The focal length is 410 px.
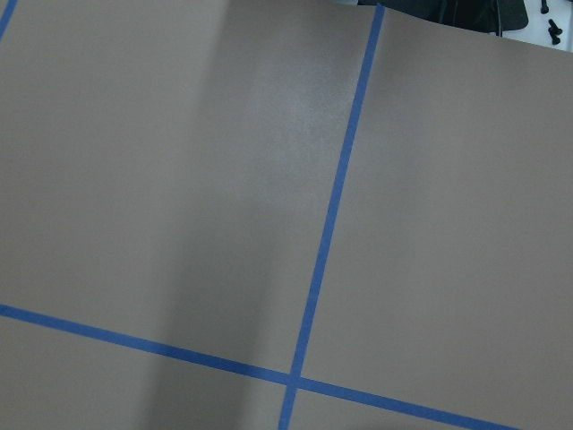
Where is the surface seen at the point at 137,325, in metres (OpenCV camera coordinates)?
(-0.141, 0.106, 0.390)

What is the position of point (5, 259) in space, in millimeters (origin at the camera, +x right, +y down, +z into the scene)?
(-274, 45, 401)

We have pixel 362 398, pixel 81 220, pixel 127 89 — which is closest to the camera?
pixel 362 398

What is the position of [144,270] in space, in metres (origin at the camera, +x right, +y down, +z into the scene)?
(-0.138, 0.055, 0.401)

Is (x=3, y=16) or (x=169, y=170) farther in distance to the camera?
(x=3, y=16)

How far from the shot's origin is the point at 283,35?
1.485ft

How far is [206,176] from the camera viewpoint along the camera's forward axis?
1.378 feet

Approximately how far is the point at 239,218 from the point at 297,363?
149 mm

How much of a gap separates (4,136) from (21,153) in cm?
2.7

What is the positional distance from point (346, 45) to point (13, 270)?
0.411 m

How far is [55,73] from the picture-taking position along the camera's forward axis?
1.445 feet

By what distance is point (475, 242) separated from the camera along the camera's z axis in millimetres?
410

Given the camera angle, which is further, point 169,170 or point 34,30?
point 34,30

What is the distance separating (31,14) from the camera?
454 millimetres

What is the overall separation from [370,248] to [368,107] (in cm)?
15.0

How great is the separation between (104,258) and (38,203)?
8.9 cm

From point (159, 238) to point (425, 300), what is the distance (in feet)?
0.872

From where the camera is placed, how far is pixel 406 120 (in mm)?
435

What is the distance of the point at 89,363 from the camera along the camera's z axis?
38.3cm

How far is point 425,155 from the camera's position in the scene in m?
0.427

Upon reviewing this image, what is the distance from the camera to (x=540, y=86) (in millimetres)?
445

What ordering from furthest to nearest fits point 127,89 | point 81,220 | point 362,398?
1. point 127,89
2. point 81,220
3. point 362,398

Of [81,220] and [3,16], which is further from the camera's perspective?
[3,16]
